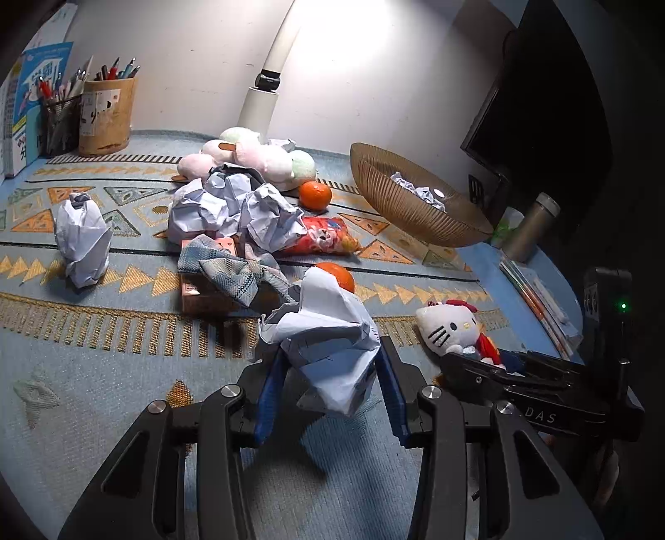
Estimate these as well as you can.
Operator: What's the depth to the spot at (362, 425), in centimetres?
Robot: 13.7
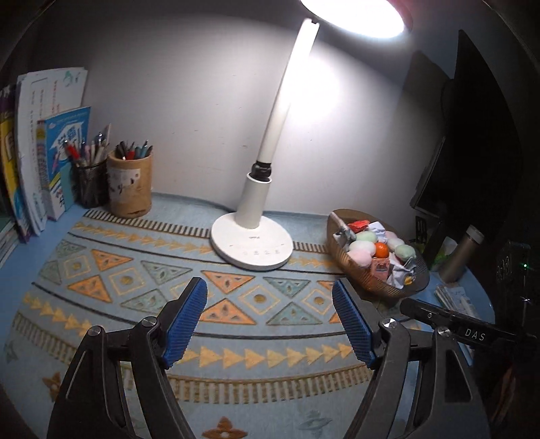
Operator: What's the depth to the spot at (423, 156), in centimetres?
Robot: 44.2
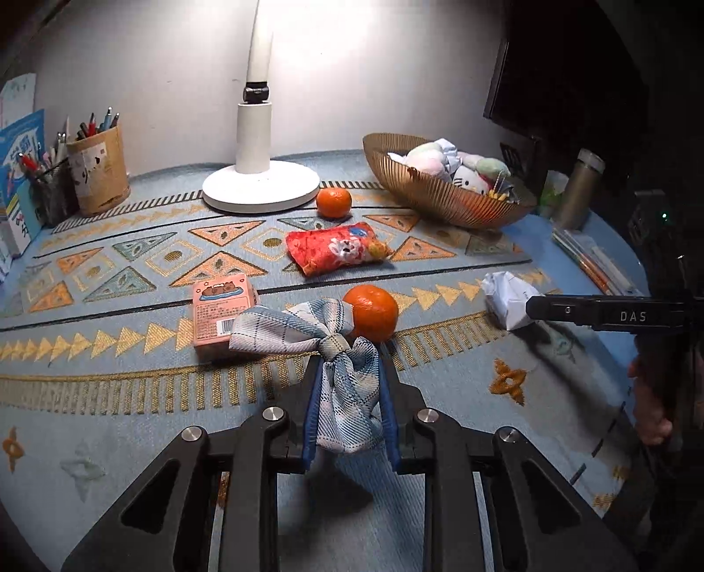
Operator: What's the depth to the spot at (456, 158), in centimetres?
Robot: 32.9
